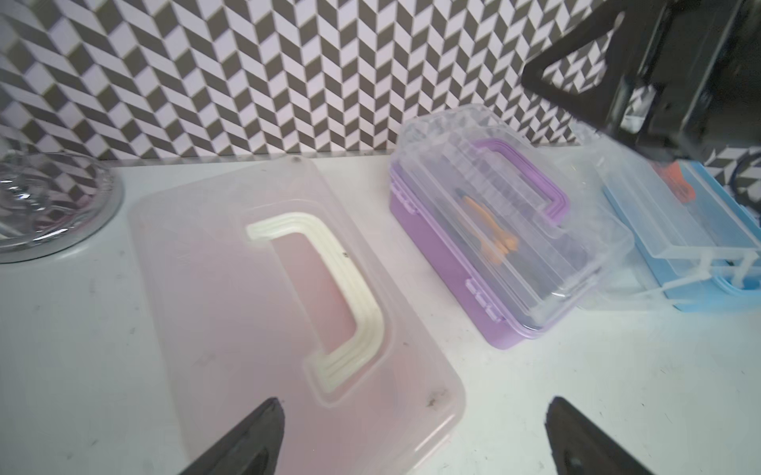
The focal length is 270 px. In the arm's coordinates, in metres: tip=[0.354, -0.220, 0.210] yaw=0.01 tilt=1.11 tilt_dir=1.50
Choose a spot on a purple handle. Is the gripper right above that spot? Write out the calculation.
Purple handle: pixel (556, 211)
Where the gripper would land: (360, 433)
Error right in the image ≈ 0.197 m
Error up in the image ≈ 0.190 m
Image right, in the arm's axes = (cos(yaw), sin(yaw)) = (cos(0.01), sin(0.01)) = (1.000, 0.010)
Image up, in the arm's axes = (-sin(yaw), cos(yaw)) = (-0.010, 1.000)
Move = error right * image right + error up * image up = 0.197 * (1.000, 0.010) + 0.190 * (-0.010, 1.000) = (0.195, 0.192) m
New position = tip + move = (0.354, -0.220) + (0.195, 0.192) = (0.549, -0.028) m
Length of the move = sqrt(0.195^2 + 0.192^2) = 0.274 m
Lined up (within 0.02 m)? 0.274 >= 0.02, so no
